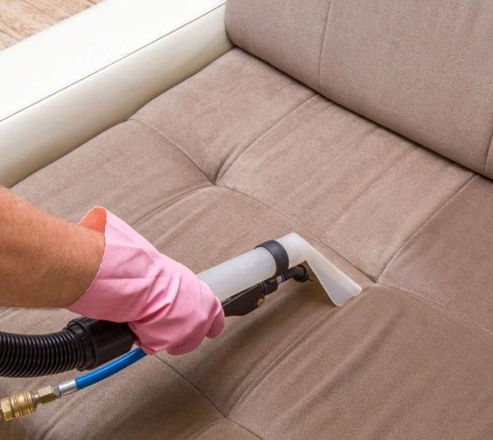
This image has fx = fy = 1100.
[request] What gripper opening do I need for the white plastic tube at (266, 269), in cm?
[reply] 4.1cm
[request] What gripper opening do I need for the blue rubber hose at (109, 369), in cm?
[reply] 1.3cm
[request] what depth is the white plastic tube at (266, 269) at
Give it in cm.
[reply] 120.9cm
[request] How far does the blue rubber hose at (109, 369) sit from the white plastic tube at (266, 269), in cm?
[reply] 20.7cm
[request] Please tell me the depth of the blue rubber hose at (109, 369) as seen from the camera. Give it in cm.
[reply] 112.7cm
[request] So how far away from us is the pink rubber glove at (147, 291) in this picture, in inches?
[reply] 43.4in
